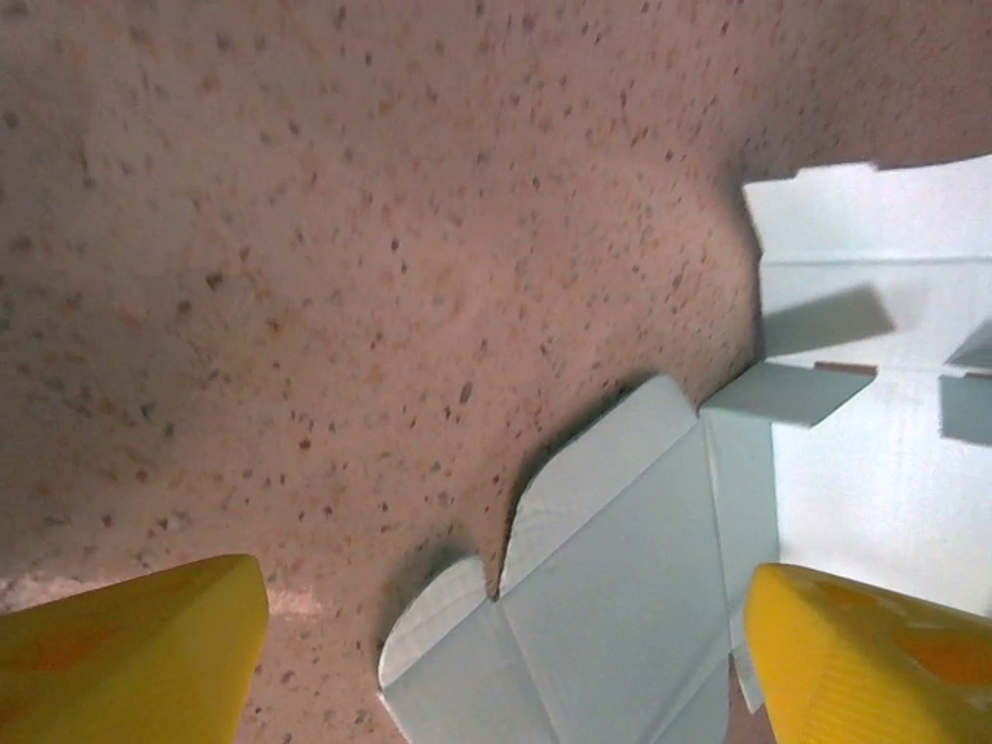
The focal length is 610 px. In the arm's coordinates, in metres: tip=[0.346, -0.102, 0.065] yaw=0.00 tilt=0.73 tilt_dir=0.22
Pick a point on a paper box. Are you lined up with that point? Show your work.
Paper box: at (839, 458)
Spot straight below the gripper: (341, 465)
Error right in the image ≈ 0.194 m
Error up in the image ≈ -0.048 m
Image right, in the arm's axes = (cos(yaw), sin(yaw)) = (cos(0.00), sin(0.00)) = (1.000, 0.000)
Image up, in the arm's axes = (-sin(yaw), cos(yaw)) = (0.000, 1.000)
Move = error right × image right + error up × image up = 0.194 × (1.000, 0.000) + (-0.048) × (0.000, 1.000) = (0.194, -0.048) m
Goal = tip + move = (0.346, -0.102) + (0.194, -0.048) = (0.540, -0.150) m
Distance to move = √(0.194² + (-0.048)²) = 0.200 m
Lined up (within 0.02 m)? 0.200 ≥ 0.02, so no
